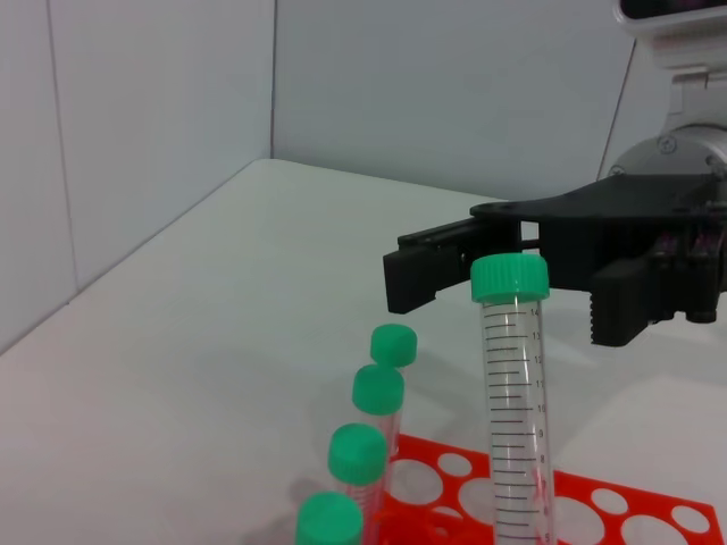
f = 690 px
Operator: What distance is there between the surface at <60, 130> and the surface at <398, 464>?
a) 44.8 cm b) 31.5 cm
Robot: b) 31.5 cm
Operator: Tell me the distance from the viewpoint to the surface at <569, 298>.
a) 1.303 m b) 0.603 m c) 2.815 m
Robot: b) 0.603 m
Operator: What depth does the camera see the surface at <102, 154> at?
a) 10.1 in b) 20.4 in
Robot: b) 20.4 in
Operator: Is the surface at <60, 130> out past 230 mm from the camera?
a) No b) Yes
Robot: b) Yes
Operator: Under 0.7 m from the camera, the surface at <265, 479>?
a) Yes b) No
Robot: a) Yes
